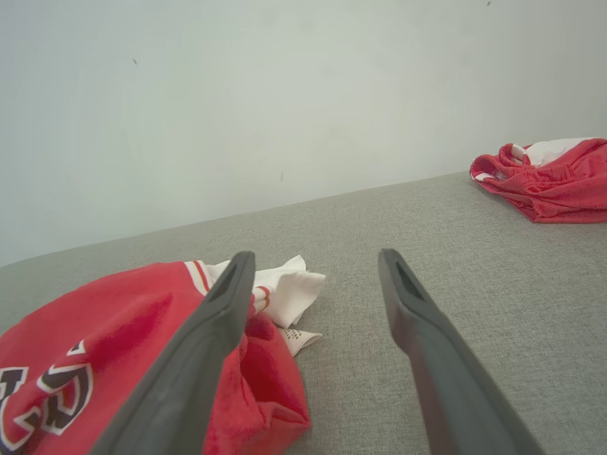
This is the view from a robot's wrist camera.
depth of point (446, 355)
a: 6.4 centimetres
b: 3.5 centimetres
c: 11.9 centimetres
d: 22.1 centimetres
a
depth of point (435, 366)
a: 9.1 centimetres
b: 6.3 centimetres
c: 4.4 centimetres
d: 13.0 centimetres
b
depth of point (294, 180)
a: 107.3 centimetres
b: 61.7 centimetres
b
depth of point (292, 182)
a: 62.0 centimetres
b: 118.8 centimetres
a
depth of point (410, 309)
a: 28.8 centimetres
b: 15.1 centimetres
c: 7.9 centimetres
c
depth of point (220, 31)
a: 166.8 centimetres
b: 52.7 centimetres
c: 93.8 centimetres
b
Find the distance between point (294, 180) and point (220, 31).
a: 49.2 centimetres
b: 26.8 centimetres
b
